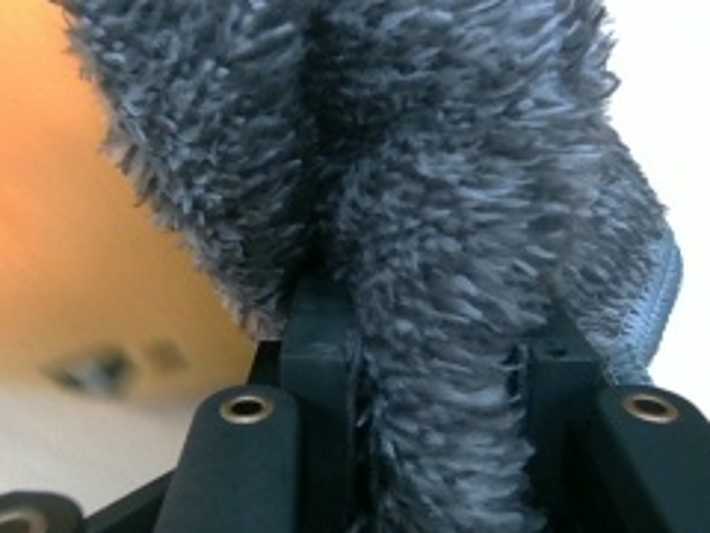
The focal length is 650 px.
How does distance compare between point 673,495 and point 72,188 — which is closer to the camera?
point 673,495

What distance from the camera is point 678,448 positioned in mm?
63

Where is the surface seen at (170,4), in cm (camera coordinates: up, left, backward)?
(2.6, 1.9, -6.4)

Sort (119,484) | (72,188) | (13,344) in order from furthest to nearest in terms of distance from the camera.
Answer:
(119,484), (13,344), (72,188)

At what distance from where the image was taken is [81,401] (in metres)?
0.181

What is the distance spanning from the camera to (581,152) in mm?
73

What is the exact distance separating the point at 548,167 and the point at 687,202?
0.181 meters

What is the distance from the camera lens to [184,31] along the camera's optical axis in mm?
65

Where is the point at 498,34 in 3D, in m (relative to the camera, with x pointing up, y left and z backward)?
(0.025, -0.015, -0.068)

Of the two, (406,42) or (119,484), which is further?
(119,484)

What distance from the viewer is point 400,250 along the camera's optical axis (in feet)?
0.250

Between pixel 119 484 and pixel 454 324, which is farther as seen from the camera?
pixel 119 484

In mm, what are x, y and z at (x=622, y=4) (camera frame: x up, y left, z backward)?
(112, -115, -273)

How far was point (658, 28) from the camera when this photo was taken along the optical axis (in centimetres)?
26.7

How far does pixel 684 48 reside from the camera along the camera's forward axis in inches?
10.34

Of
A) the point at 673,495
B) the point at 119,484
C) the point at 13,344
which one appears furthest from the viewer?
the point at 119,484

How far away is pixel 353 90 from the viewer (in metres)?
0.073

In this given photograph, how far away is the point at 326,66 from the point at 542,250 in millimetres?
33

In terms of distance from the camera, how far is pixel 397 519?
75 mm

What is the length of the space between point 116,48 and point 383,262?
0.123 feet

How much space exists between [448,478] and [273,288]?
0.033 m

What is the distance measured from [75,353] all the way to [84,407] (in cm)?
9.4
